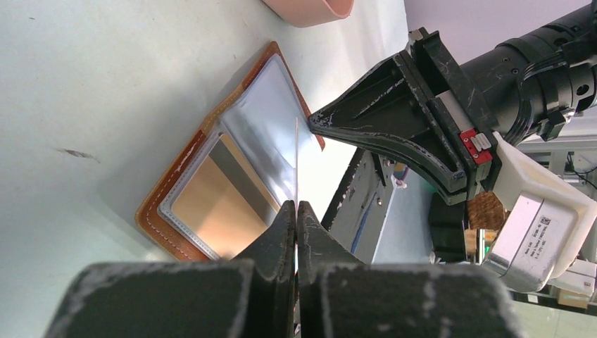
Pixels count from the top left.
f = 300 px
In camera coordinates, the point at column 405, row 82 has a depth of one hundred ninety-seven millimetres.
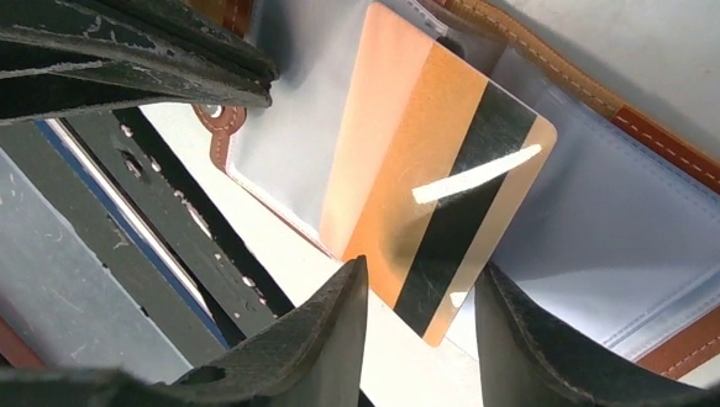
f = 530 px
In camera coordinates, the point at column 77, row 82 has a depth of one hundred forty-nine millimetres.
